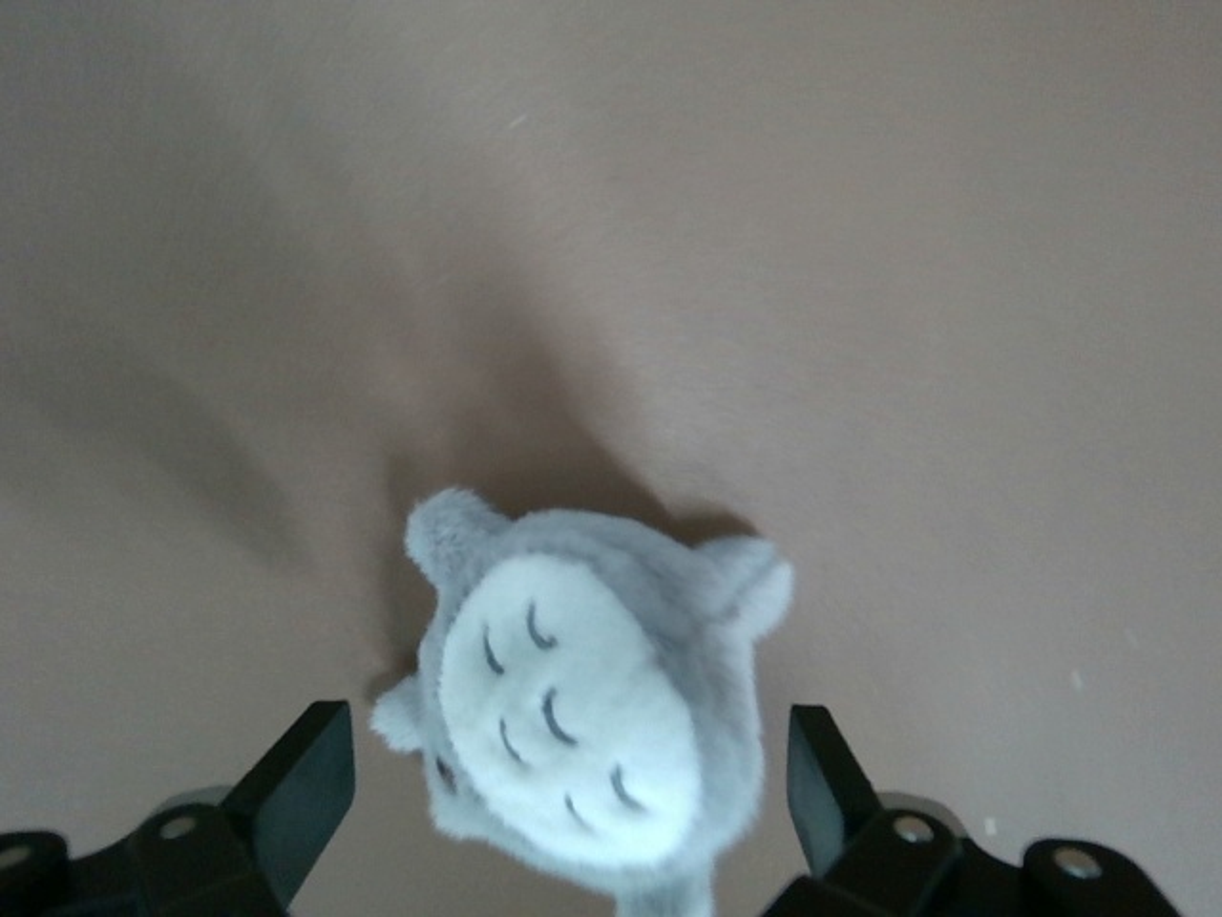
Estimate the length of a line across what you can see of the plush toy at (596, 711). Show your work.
Physical span ≈ 9.4 cm
Edge pixels: (403, 680), (759, 738)
Apparent span = √((759 - 403)² + (738 - 680)²) = 361 px
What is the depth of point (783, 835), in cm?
26.5
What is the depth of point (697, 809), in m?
0.162
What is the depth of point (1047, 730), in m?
0.274
